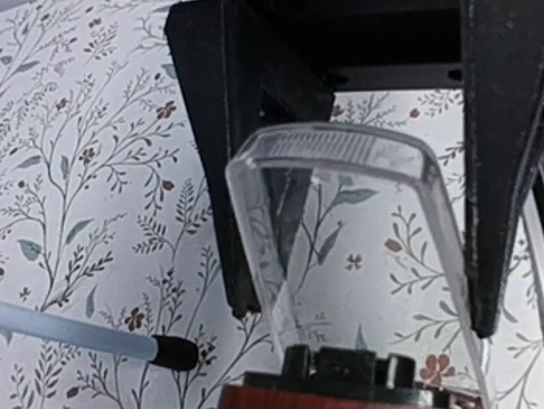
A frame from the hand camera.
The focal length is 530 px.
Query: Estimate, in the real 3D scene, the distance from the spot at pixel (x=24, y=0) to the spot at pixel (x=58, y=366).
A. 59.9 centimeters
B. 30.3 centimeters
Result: A.
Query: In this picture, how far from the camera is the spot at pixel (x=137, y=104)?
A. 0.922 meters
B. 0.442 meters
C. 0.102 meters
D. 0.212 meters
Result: B.
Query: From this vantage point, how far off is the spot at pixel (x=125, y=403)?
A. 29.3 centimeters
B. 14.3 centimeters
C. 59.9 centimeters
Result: A.
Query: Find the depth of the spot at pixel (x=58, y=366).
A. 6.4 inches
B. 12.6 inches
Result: B.
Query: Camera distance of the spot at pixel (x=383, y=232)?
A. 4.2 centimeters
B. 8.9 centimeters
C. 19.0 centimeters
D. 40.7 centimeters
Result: B.
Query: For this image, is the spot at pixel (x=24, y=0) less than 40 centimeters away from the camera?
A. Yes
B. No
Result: B.
